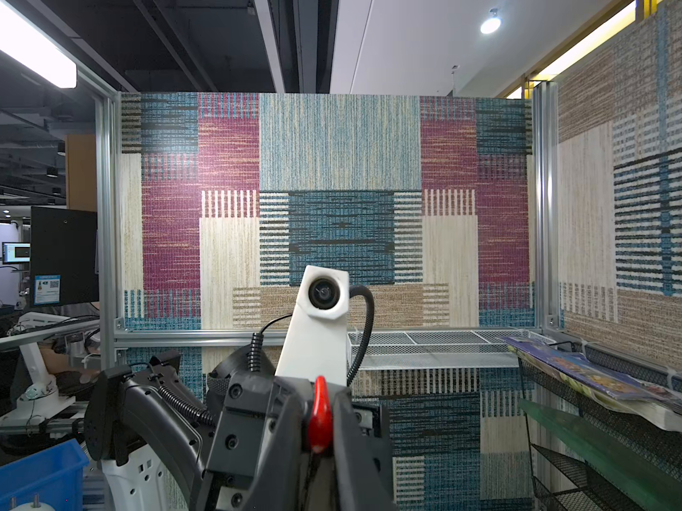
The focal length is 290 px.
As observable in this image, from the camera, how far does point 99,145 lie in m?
0.601

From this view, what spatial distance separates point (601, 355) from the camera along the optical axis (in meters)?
0.595

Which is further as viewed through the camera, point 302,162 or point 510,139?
point 510,139

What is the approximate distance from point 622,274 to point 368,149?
0.544 m

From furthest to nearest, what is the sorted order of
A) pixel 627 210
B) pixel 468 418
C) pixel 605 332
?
pixel 468 418
pixel 605 332
pixel 627 210

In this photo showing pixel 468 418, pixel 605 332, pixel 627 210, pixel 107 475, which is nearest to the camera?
pixel 107 475

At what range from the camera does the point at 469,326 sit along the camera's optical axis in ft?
2.421

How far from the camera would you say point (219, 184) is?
2.151 ft

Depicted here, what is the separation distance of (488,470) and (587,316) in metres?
0.420

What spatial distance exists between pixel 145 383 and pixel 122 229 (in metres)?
0.459

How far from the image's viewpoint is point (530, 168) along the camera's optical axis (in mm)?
750

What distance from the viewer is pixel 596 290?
627 millimetres

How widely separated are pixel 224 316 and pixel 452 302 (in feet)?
1.815

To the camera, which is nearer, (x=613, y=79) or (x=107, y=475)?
(x=107, y=475)

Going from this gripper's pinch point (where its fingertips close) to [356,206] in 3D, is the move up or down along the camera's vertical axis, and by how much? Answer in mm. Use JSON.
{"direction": "up", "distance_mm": 161}

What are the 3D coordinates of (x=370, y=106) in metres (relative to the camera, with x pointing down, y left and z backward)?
(-0.334, -0.067, -0.696)

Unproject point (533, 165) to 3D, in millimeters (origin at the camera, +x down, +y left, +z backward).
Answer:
(-204, -462, -731)

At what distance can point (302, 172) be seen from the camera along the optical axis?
0.679m

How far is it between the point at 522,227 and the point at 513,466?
55.7 cm

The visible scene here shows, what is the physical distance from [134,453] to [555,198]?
0.921 m

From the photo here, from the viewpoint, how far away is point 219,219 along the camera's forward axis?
0.658 meters

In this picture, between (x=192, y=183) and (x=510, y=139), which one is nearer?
(x=192, y=183)

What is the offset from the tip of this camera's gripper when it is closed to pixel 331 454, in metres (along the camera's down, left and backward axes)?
(0.011, -0.003, 0.000)

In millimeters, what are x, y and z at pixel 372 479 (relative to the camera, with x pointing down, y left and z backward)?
(46, -7, -64)

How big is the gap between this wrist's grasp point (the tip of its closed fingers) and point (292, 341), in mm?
107

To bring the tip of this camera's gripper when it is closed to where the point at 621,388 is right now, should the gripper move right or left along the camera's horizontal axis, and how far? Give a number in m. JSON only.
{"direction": "right", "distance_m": 0.364}

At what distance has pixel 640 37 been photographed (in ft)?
1.718
